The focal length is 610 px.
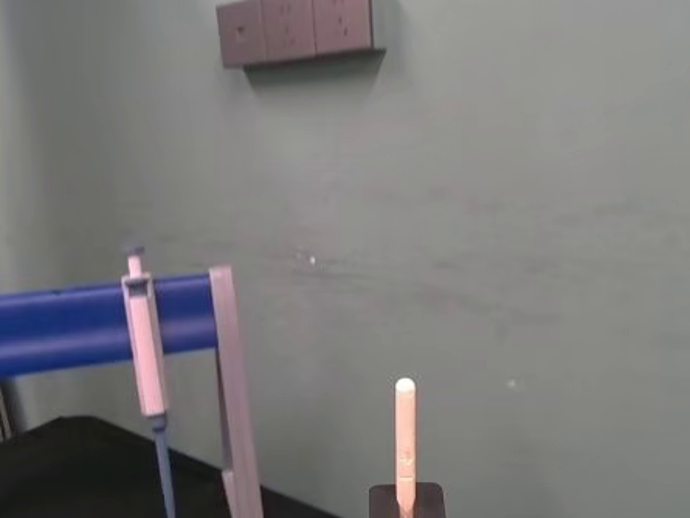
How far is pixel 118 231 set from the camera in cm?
121.8

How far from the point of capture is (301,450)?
41.36 inches

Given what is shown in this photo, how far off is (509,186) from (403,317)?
243 millimetres

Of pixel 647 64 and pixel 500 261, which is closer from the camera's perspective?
pixel 647 64

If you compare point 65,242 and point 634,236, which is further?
point 65,242

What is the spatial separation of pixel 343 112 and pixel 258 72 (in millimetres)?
165

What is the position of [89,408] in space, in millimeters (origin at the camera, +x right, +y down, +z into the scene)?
(-602, 353, 1444)

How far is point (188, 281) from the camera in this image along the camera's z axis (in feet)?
1.852

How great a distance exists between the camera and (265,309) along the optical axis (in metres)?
1.025

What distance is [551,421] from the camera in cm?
76.7

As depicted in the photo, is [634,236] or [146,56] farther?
[146,56]

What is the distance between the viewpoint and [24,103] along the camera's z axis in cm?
131.6

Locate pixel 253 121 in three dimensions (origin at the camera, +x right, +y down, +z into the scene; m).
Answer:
(-0.140, -0.211, 0.953)

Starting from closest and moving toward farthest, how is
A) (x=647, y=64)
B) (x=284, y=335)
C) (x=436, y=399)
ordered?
(x=647, y=64) → (x=436, y=399) → (x=284, y=335)

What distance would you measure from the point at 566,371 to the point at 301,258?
428mm

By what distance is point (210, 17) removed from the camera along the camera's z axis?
3.154 ft

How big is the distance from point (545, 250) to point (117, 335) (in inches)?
19.13

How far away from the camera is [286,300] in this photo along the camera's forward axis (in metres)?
0.994

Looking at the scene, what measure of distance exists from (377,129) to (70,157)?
2.423 feet

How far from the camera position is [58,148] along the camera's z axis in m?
1.279

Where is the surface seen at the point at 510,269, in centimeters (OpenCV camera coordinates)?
(20.8, 1.3, 75.9)

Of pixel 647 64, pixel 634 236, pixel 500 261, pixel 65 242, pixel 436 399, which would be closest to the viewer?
pixel 647 64

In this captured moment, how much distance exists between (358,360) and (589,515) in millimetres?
383
